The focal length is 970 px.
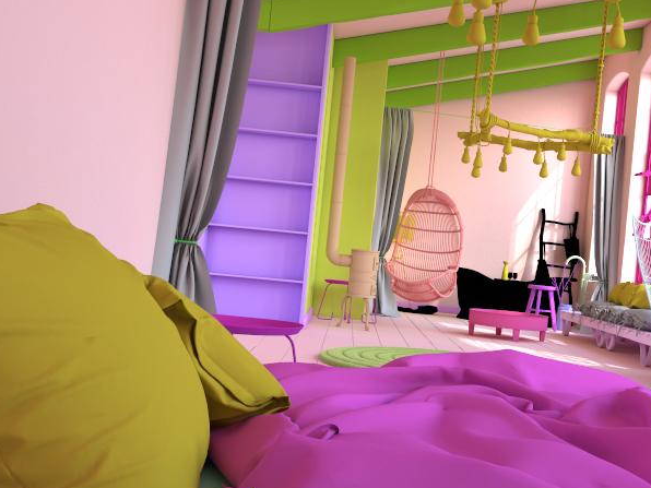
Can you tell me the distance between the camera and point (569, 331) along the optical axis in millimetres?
12950

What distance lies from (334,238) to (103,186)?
258 inches

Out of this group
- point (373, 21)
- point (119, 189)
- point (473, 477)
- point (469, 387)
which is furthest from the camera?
point (373, 21)

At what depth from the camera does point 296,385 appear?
266cm

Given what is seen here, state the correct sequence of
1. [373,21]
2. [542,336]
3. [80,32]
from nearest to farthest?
1. [80,32]
2. [373,21]
3. [542,336]

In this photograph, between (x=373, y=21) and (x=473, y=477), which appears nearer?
(x=473, y=477)

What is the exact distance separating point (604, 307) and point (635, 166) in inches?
108

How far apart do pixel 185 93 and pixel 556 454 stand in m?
3.27

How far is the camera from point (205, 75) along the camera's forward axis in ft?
15.7

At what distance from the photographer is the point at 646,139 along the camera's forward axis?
1246 centimetres

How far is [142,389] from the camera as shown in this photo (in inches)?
68.6

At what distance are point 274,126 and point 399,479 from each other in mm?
8033

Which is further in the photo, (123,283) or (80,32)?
(80,32)

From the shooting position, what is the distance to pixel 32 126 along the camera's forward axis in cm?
278

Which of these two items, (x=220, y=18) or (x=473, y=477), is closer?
(x=473, y=477)

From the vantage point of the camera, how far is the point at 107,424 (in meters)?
1.65

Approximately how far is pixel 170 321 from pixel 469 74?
10.9 metres

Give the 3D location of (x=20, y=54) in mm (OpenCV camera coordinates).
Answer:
(-797, -499, 2634)

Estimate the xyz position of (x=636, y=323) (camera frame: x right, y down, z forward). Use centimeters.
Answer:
(300, 77, 913)

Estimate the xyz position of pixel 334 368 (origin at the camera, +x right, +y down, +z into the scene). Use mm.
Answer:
(30, 392, 3051)

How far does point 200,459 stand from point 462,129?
13216 millimetres

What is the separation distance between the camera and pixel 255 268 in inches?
378

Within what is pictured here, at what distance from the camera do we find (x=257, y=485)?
1.79m
